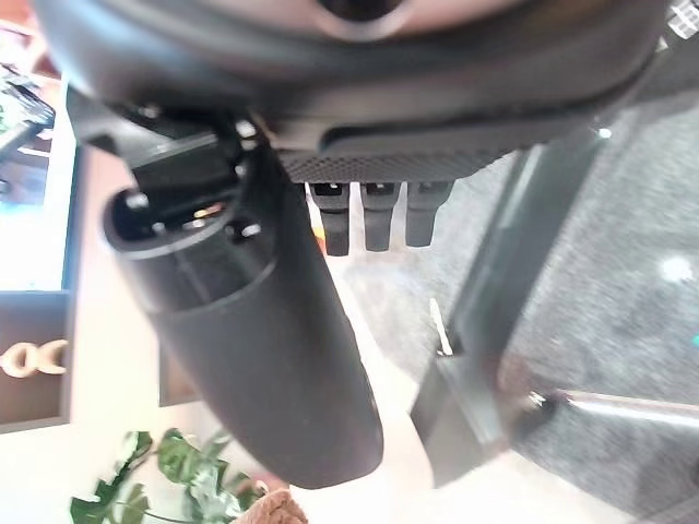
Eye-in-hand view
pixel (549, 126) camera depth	55mm
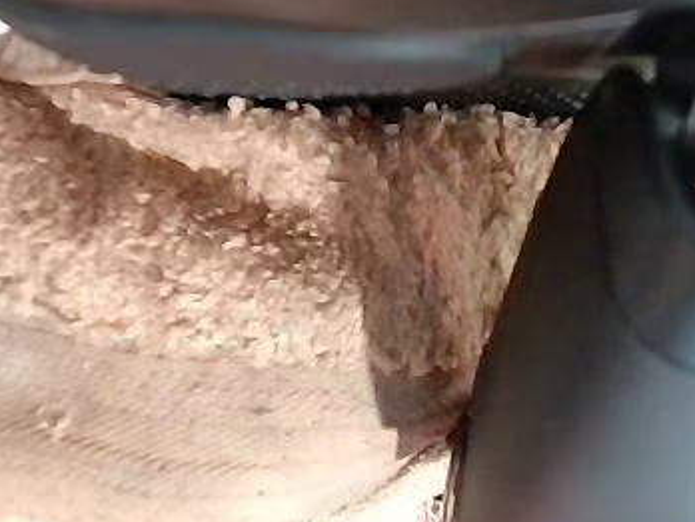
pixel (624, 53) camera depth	62mm
